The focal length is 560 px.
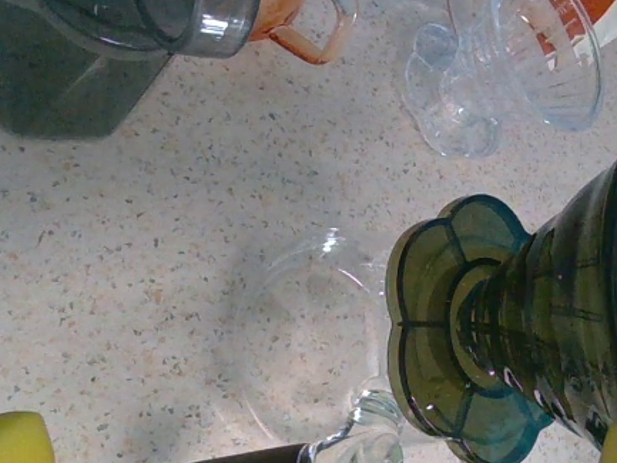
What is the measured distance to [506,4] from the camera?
0.34m

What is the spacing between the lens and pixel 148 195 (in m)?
0.26

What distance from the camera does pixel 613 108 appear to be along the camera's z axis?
0.52 meters

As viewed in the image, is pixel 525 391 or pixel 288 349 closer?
pixel 525 391

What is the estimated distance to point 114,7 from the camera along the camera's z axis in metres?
0.16

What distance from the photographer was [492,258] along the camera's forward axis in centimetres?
20.6

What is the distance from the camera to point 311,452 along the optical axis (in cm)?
17.9

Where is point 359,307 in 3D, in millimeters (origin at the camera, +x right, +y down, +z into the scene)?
(29, 43, 312)

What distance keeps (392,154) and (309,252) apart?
9.2 centimetres

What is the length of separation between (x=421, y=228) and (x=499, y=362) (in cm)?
5.0

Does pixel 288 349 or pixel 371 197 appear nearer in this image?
pixel 288 349

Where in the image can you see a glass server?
(308,329)

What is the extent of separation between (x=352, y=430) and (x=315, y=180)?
162mm

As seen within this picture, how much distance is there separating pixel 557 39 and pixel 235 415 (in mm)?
302

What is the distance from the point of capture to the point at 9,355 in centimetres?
21.5

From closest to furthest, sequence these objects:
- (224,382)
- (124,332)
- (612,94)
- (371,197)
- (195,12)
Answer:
(195,12) → (124,332) → (224,382) → (371,197) → (612,94)

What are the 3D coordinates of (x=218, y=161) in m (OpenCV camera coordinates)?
(-0.045, -0.035, 0.281)

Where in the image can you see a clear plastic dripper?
[525,44]

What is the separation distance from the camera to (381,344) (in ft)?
1.03

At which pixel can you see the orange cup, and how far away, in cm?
(297, 3), 27.7 cm
